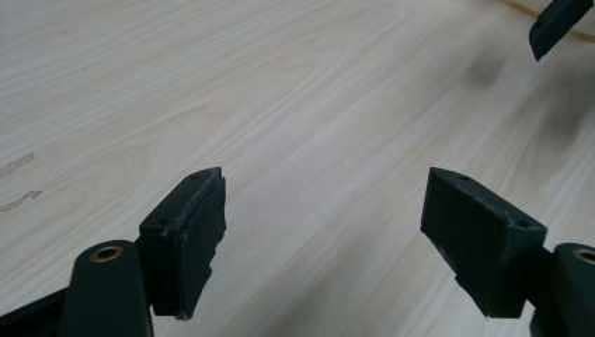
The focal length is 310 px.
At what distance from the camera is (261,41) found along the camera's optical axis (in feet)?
0.813

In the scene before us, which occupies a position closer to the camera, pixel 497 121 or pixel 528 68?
pixel 497 121

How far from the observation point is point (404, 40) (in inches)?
10.35

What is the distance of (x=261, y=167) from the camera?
178 mm

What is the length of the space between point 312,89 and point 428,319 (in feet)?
0.518

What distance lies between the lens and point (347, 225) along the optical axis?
0.161 metres

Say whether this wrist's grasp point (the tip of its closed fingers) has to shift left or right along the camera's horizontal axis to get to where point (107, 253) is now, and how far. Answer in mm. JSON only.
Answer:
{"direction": "left", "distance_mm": 52}

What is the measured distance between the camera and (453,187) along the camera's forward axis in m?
0.086

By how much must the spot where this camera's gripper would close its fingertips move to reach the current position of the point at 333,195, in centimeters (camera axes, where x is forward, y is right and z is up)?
(5.7, 1.0, -0.8)

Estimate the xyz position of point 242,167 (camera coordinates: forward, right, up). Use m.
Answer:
(0.177, -0.032, 0.001)

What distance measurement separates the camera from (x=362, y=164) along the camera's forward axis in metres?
0.184

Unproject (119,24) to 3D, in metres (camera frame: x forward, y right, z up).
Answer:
(0.249, -0.146, 0.119)

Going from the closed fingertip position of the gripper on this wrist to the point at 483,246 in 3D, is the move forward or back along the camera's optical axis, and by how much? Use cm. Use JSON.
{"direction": "back", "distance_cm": 3.9}

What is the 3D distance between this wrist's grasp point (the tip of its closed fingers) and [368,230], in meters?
0.060

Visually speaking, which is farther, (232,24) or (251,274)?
(232,24)

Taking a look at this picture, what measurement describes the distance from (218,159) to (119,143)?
0.061 metres

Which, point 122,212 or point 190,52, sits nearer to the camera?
point 122,212

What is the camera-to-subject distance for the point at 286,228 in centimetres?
15.8

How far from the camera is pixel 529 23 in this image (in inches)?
11.53

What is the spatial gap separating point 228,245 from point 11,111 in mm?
167

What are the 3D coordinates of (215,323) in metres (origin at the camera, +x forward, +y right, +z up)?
(0.131, -0.036, -0.067)

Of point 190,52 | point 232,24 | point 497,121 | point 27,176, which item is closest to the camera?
point 27,176

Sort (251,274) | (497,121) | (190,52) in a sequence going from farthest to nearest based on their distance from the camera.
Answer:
(190,52), (497,121), (251,274)

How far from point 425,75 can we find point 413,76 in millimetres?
11

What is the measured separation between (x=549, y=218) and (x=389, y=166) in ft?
0.305

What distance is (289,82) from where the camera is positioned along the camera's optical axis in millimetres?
222

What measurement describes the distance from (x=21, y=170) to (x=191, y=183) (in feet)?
0.484
